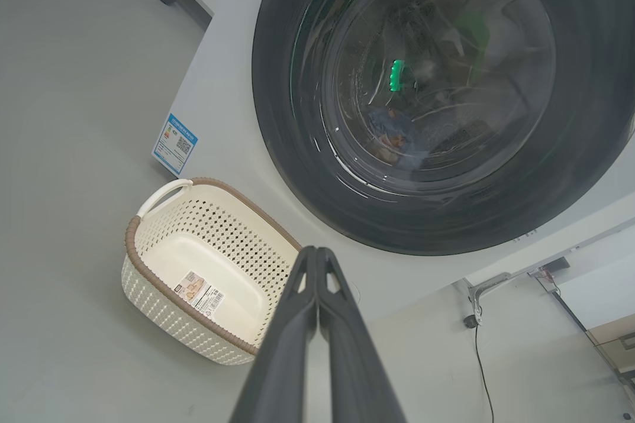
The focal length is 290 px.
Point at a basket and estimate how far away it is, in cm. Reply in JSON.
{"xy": [168, 233], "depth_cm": 51.0}
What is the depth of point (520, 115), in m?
0.36
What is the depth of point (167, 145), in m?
0.55
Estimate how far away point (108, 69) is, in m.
0.66
